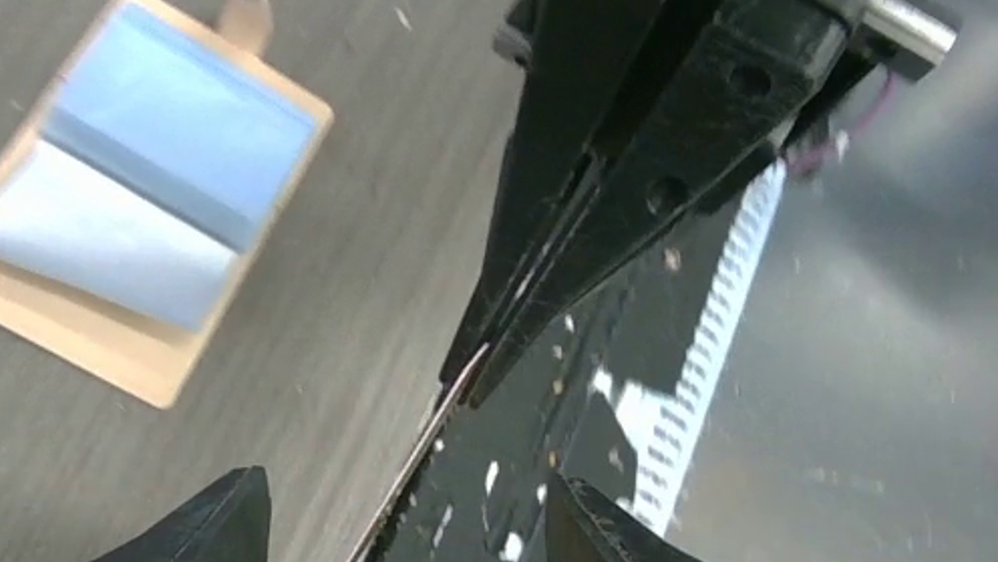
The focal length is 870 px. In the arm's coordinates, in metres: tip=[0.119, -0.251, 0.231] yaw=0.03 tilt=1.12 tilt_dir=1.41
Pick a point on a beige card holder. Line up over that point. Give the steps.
Beige card holder: pixel (137, 351)
Where the gripper would land: (207, 525)
Gap right in the image ≈ -0.031 m
Gap up in the image ≈ 0.068 m
Image right, in the arm's axes = (cos(yaw), sin(yaw)) = (cos(0.03), sin(0.03)) = (1.000, 0.030)
Image up, in the arm's axes = (-sin(yaw), cos(yaw)) = (-0.030, 1.000)
Move = gap right × image right + gap up × image up = -0.031 × (1.000, 0.030) + 0.068 × (-0.030, 1.000) = (-0.033, 0.067) m
Target = tip + move = (0.119, -0.251) + (-0.033, 0.067) = (0.086, -0.184) m
Distance to move = √((-0.033)² + 0.067²) = 0.075 m
Lined up already (within 0.02 m)? 0.075 ≥ 0.02, so no
